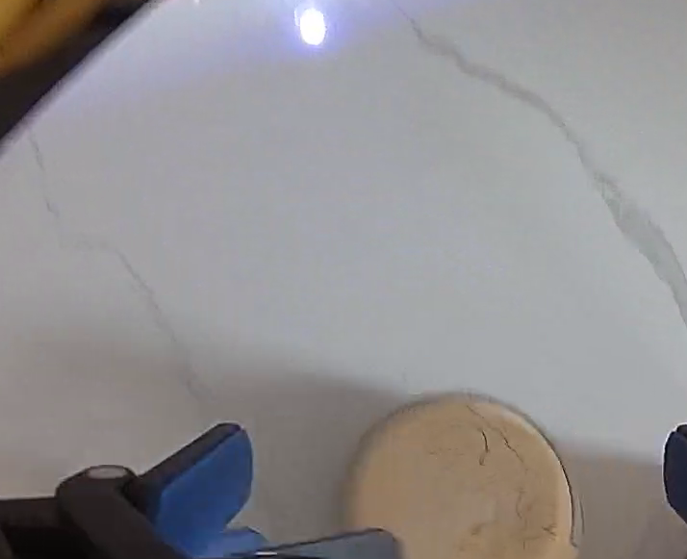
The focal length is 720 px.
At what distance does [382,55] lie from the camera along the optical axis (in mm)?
436

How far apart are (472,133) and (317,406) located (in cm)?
17.7

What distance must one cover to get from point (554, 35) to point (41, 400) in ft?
1.243

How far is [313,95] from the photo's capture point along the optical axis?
0.431 meters

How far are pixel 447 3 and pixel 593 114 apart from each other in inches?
5.02

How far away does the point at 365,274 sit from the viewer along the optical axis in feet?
1.237

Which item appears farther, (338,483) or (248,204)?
(248,204)

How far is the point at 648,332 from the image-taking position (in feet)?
1.103

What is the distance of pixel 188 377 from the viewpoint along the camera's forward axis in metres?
0.371

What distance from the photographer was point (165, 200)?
41.8 centimetres

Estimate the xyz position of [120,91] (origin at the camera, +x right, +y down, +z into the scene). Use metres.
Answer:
(-0.154, -0.125, 0.462)

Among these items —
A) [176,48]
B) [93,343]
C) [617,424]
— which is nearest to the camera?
[617,424]

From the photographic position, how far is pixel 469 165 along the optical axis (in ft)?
1.288

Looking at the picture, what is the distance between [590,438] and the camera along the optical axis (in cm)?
32.2

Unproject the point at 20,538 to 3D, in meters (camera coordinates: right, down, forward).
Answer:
(-0.042, 0.032, 0.080)

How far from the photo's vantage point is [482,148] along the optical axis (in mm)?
396

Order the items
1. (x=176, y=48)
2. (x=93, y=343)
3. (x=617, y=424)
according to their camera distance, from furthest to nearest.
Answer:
(x=176, y=48)
(x=93, y=343)
(x=617, y=424)

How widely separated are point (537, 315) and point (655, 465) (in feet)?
0.315

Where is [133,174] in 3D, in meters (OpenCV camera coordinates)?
(-0.132, -0.064, 0.431)

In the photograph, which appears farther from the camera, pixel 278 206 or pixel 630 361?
pixel 278 206

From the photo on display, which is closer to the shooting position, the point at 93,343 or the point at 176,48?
the point at 93,343

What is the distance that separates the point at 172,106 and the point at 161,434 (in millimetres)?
210

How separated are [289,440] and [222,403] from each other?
41mm
